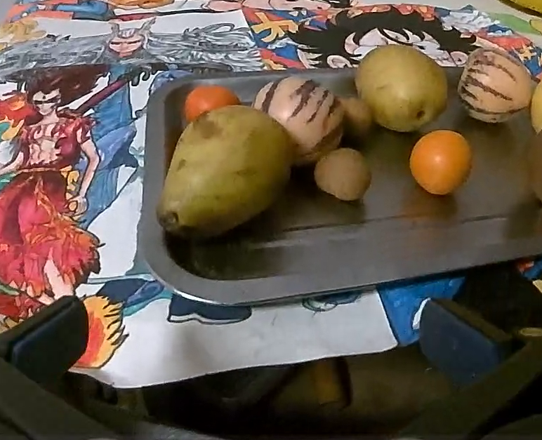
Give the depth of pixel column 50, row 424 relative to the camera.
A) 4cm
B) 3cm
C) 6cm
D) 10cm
C)
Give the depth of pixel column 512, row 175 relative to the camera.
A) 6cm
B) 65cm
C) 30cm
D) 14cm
C)
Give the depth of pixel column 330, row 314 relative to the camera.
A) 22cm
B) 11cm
A)
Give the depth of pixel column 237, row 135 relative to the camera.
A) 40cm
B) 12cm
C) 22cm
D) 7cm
C)
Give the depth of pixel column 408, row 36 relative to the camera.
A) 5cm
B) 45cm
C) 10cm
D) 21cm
B)
